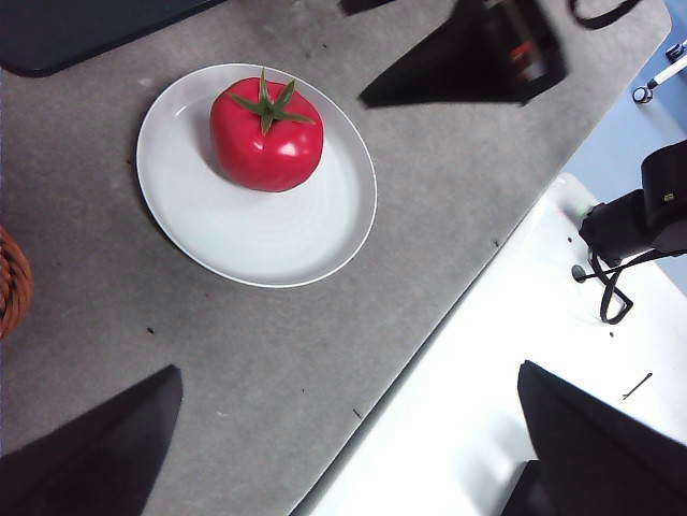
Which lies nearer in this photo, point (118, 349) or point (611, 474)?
point (611, 474)

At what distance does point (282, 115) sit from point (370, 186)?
10.9 centimetres

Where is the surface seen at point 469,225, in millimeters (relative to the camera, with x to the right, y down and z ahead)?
(115, -32, 474)

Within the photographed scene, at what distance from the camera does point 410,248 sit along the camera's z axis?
0.436 m

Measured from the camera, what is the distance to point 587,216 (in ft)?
1.772

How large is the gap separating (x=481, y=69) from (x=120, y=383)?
0.279 metres

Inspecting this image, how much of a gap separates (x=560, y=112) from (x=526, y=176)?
0.123m

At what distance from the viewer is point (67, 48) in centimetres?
35.1

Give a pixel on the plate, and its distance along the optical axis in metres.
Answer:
(269, 238), 0.379 metres

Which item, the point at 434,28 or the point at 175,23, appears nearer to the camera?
the point at 175,23

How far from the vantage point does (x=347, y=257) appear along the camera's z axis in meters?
0.391

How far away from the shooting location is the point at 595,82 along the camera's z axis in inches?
25.15

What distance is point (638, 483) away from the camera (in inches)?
3.05

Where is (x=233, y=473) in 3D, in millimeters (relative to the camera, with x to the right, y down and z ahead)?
(-78, 141, 322)

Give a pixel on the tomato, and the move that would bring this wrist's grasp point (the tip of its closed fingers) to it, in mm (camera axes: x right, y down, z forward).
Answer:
(266, 133), offset (-60, -117, 217)

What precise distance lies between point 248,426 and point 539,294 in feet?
1.005

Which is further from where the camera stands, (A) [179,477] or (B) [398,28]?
(B) [398,28]

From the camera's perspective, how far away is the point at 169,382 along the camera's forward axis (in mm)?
115

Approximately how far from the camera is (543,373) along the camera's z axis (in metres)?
0.110
